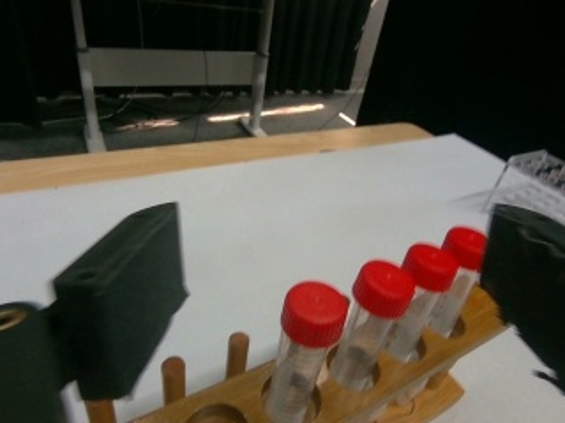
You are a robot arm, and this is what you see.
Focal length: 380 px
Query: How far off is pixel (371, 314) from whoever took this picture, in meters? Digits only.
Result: 0.135
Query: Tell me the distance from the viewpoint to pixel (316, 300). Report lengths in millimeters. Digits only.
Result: 124
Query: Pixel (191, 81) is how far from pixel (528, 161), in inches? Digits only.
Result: 61.5
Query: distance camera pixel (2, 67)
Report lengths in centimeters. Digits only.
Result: 138.1
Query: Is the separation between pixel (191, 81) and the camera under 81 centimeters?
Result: nope
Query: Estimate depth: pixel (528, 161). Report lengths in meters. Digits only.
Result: 0.433
